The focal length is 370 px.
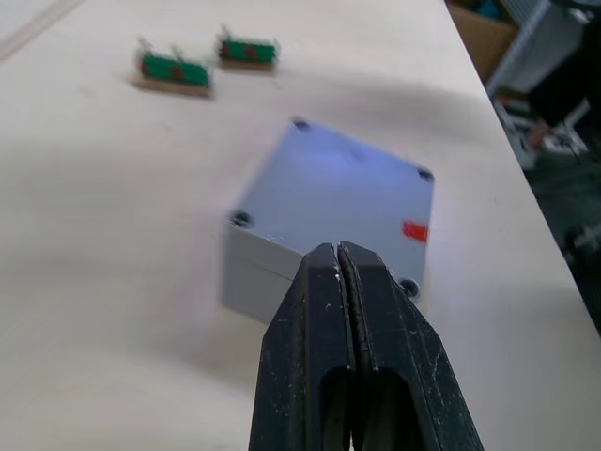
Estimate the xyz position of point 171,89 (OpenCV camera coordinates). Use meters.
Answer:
(-0.088, -0.090, 0.251)

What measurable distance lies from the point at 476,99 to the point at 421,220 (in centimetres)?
28.9

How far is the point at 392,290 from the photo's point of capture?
0.071 m

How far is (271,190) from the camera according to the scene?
0.143 m

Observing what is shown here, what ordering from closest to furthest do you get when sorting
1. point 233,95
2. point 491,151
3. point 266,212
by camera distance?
1. point 266,212
2. point 233,95
3. point 491,151

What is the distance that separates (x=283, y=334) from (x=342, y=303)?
1.2cm

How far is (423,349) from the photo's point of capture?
0.201ft

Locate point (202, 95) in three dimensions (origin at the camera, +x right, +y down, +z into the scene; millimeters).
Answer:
(-69, -88, 257)

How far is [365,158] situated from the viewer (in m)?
0.172

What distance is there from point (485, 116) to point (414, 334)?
0.357 meters

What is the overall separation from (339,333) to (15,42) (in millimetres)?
303

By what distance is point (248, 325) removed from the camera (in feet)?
0.525

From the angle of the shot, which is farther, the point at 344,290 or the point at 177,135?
the point at 177,135

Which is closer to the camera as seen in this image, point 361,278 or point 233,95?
point 361,278

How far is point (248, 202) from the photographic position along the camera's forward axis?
13.6cm

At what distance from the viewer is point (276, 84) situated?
11.62 inches

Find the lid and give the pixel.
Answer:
(343, 188)

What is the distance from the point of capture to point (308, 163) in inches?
6.28
